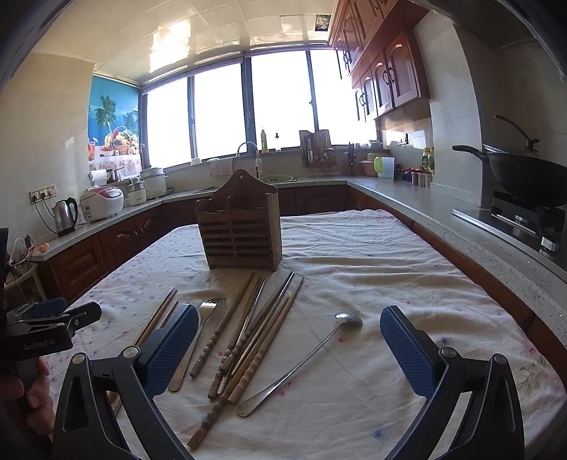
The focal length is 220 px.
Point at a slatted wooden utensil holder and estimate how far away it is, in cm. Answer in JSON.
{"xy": [241, 230], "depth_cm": 37.6}
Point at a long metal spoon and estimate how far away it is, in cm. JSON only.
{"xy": [304, 357], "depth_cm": 20.0}
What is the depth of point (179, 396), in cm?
15.1
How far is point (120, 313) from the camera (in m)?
0.269
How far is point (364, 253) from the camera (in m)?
0.422
